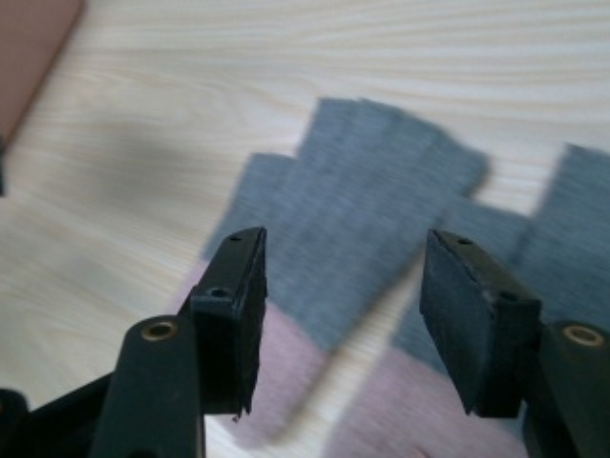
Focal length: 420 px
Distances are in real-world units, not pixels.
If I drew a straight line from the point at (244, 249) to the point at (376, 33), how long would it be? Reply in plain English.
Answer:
18.1 cm or so.
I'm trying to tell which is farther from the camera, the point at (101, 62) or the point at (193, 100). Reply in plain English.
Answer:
Farther: the point at (101, 62)
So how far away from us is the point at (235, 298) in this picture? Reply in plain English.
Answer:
7.0 cm, roughly.
